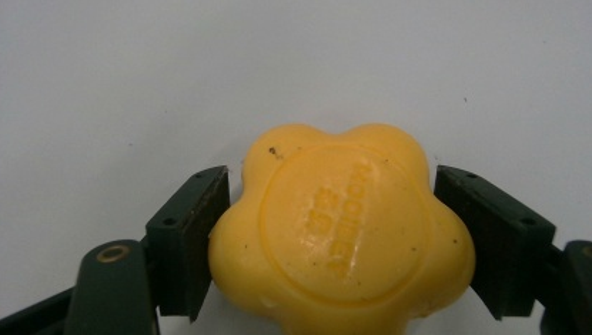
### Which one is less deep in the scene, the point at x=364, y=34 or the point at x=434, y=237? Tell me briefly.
The point at x=434, y=237 sits closer.

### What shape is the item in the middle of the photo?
Like a flower with rounded petals

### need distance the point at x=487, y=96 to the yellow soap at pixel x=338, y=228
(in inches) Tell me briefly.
Close to 3.7 in.

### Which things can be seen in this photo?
A yellow rounded object, the dark jaws of a gripper and a plain pale surface are in view.

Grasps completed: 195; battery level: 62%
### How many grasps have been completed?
195 grasps have been completed.

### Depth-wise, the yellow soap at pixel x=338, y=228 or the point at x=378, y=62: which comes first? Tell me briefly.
That's the yellow soap at pixel x=338, y=228.

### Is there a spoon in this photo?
No, there is no spoon in the photo.

